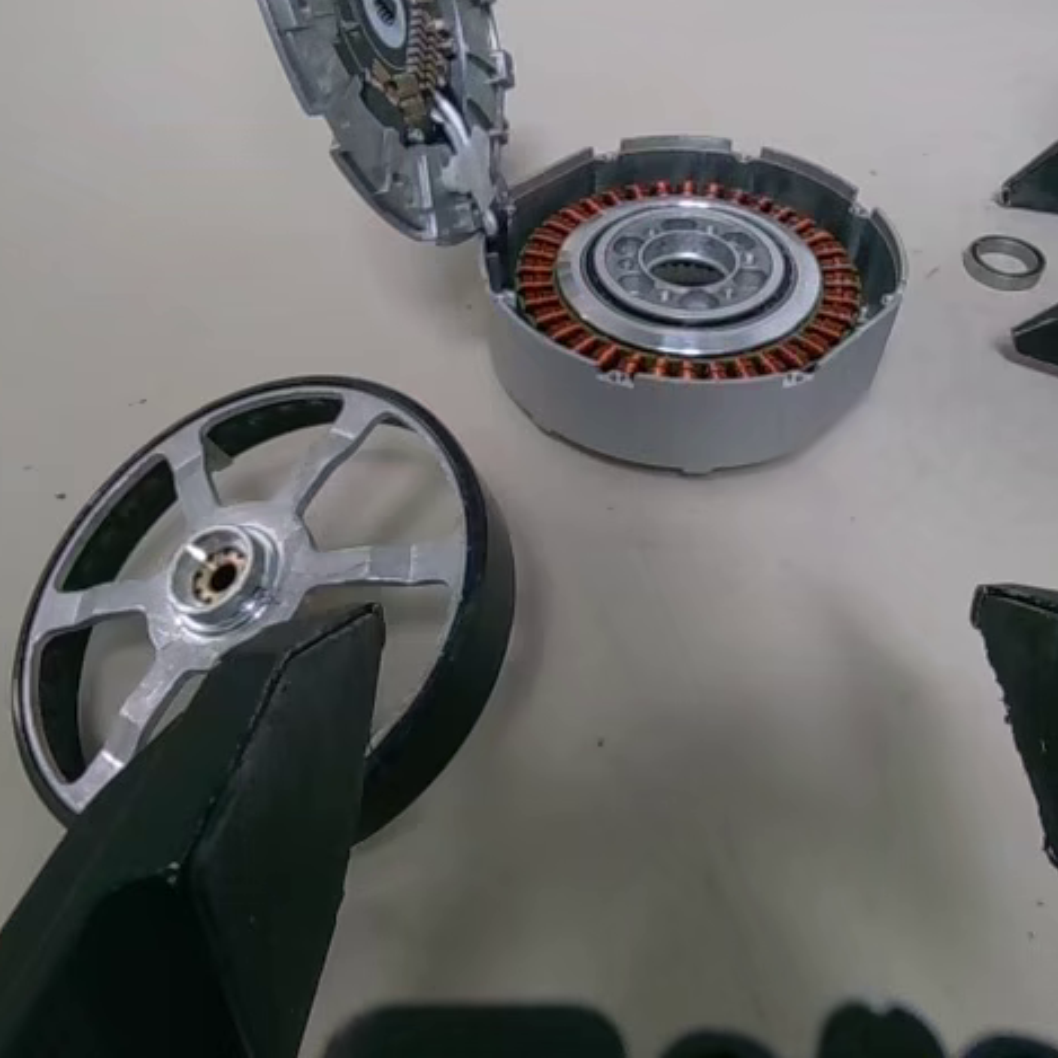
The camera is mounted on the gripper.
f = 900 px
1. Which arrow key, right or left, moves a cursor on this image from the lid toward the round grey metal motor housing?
right
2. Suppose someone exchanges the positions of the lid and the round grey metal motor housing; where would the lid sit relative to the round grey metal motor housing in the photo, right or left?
right
